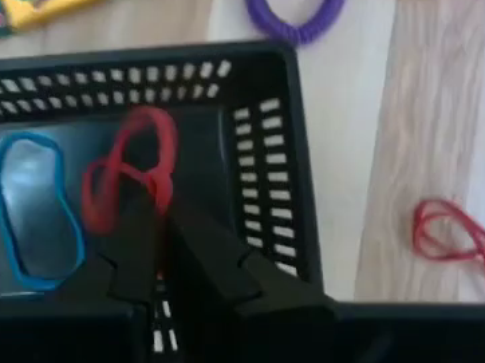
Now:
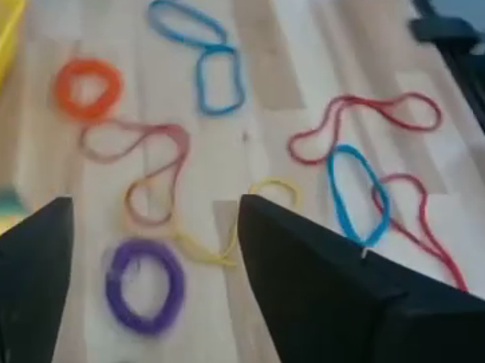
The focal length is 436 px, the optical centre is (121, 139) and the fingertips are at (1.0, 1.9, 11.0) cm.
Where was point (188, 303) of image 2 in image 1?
[342, 21]
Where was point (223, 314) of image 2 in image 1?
[380, 47]
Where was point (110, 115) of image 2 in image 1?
out of view
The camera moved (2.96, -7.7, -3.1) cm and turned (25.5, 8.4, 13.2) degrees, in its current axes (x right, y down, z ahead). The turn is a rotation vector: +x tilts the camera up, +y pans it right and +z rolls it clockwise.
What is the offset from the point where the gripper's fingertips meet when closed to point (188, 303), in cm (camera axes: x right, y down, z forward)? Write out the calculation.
Same point in image 1: (342, 21)
Lens distortion: small
With the camera's turn undone = (342, 21) rotated by (-25.5, -8.4, -13.2) degrees = (252, 182)
Shift in y = 182 - 303 = -121 px
Pixels from centre = 182 - 139 = 43 px
Depth = (focal length * move down - pixels from centre * move ahead) / shift = (436 * (-7.7) - 43 * (-3.1)) / (-121) = (-3357.2 - (-133.3)) / (-121) = -3223.9 / (-121) = 26.6 cm
Right of the camera = (x - centre x) * depth / focal length = (188 - 121) * 26.6 / 436 = 4.1 cm
Down from the camera = (y - centre y) * depth / focal length = (303 - 139) * 26.6 / 436 = 10.0 cm
From the fingertips = (right, down, depth) - fingertips = (4.1, 10.0, 26.6) - (1.0, 1.9, 11.0) = (3.1, 8.1, 15.6) cm
Between the fingers? no
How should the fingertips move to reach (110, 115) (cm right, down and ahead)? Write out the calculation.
Same point in image 1: out of view, so can't triangulate
Depth: about 32.6 cm
Right of the camera = (x - centre x) * depth / focal length = (110 - 121) * 32.6 / 436 = -0.8 cm
Down from the camera = (y - centre y) * depth / focal length = (115 - 139) * 32.6 / 436 = -1.8 cm
From the fingertips = (right, down, depth) - fingertips = (-0.8, -1.8, 32.6) - (1.0, 1.9, 11.0) = (-1.8, -3.7, 21.6) cm
Between the fingers? no
